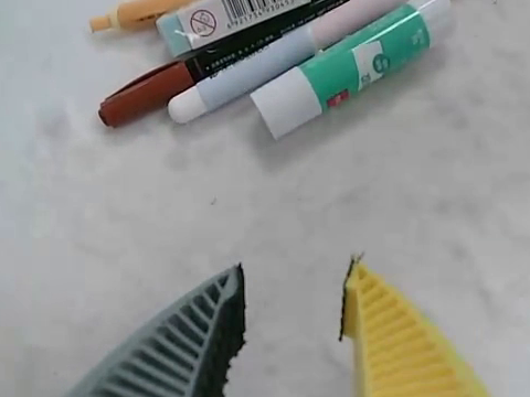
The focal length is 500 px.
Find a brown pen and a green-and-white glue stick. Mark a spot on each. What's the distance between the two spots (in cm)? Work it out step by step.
Brown pen: pixel (148, 96), depth ≈ 20.9 cm
Green-and-white glue stick: pixel (357, 61), depth ≈ 19.1 cm
Gap in the image plane ≈ 8.5 cm
Depth gap = 20.9 - 19.1 = 1.8 cm
Total distance = sqrt(gap in the image plane^2 + depth gap^2) = sqrt(8.5^2 + 1.8^2) = 8.7 cm
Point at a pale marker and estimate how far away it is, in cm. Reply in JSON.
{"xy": [313, 43], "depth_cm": 20.9}
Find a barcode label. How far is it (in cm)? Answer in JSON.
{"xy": [241, 3], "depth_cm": 20.7}
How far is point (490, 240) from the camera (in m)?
0.184
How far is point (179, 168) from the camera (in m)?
0.208
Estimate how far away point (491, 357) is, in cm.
17.5
